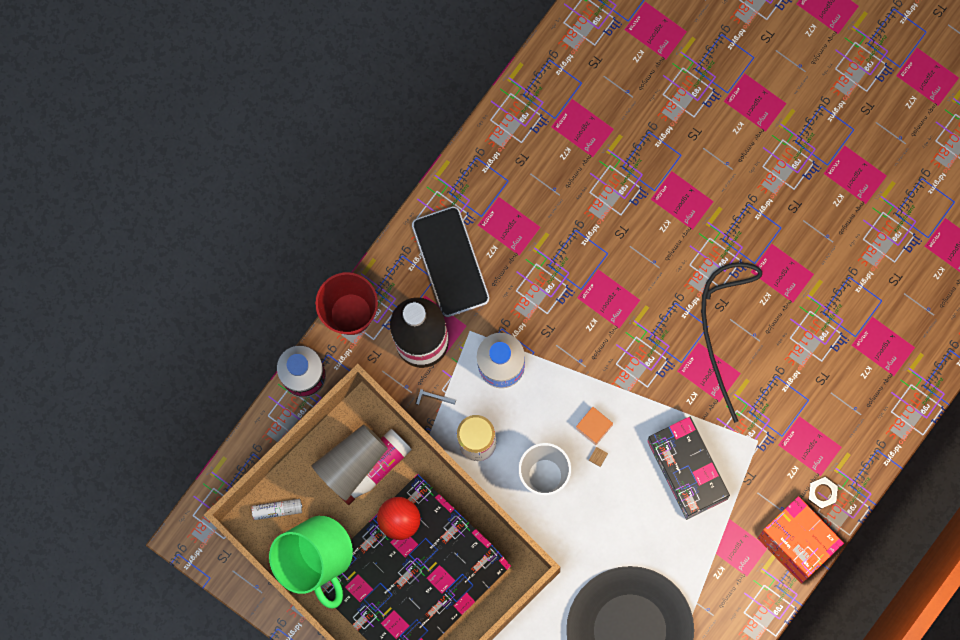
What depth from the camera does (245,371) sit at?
6.243 m

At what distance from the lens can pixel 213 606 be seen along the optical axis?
20.316ft

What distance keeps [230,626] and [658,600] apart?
1.156 m

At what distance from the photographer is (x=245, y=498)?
208.09 inches

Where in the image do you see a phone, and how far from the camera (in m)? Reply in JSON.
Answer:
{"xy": [450, 261], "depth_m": 5.320}

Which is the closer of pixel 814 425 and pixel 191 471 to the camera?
pixel 814 425

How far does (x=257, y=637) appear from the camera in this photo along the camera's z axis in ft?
20.289

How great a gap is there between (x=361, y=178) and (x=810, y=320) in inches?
47.56

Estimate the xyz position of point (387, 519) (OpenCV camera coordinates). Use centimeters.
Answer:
(-12.8, 27.6, 514.2)

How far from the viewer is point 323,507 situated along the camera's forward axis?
5.282m

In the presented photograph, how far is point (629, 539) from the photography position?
527.0 centimetres

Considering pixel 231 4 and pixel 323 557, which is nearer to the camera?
pixel 323 557

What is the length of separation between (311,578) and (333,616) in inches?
3.85

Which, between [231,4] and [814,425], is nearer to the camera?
[814,425]

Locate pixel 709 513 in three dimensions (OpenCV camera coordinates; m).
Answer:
(0.325, 0.274, 5.272)

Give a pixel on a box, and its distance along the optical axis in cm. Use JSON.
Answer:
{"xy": [688, 468], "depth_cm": 520.3}

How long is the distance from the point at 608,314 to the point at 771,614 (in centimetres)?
48.5

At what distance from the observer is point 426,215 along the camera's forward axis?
17.488ft

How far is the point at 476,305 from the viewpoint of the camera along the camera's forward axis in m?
5.311
